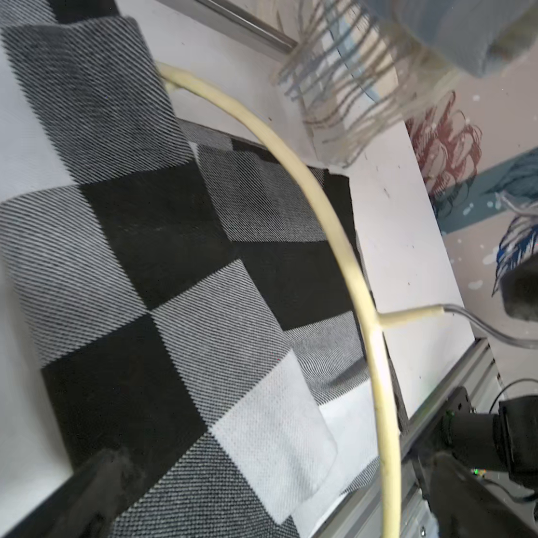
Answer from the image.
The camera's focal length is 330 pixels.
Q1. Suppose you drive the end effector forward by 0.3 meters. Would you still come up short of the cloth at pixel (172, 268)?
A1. No

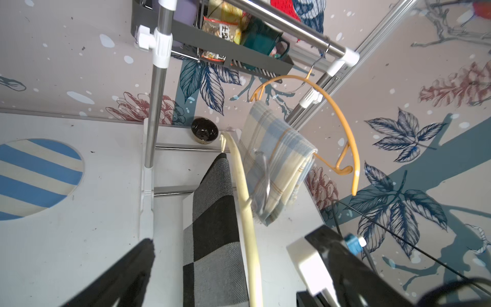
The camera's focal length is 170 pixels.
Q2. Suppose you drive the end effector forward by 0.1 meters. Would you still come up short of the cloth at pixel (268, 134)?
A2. Yes

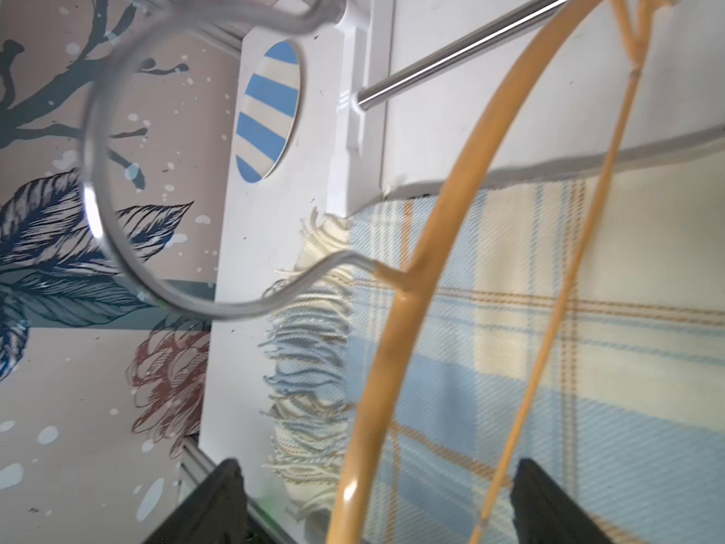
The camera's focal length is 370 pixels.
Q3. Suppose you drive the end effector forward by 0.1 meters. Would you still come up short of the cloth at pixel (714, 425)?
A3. No

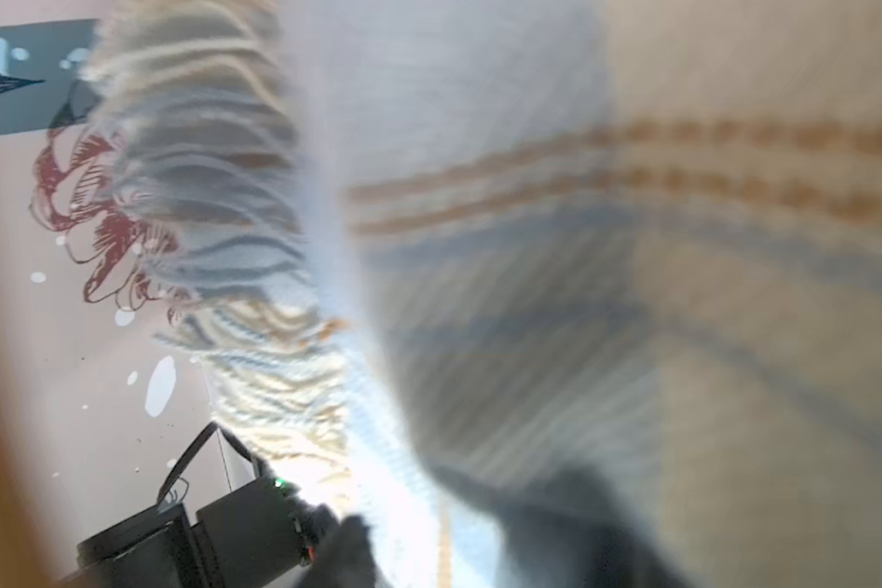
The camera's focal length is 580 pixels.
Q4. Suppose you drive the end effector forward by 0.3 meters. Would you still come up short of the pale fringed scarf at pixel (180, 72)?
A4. No

